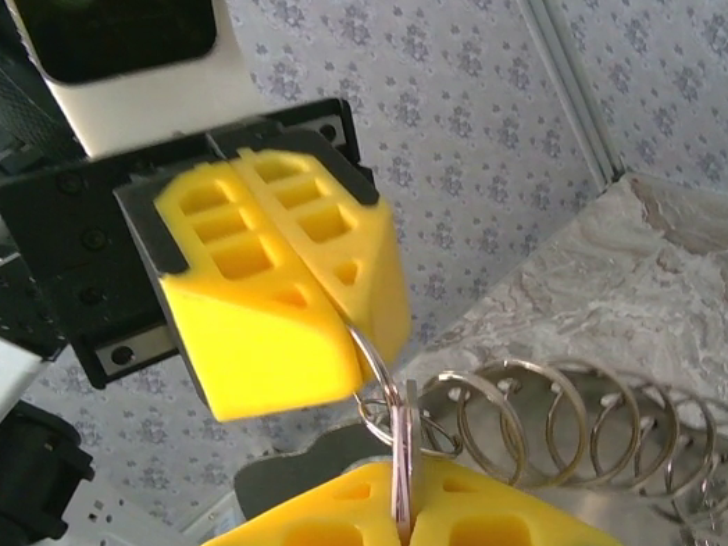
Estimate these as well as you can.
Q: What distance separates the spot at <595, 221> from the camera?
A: 81.3cm.
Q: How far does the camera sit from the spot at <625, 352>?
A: 62.0cm.
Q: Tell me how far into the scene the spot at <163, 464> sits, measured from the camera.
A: 83.4cm.
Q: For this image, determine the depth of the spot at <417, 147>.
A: 78.7cm.
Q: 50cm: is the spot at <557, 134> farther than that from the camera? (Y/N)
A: Y.
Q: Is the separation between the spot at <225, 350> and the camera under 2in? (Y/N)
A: N.
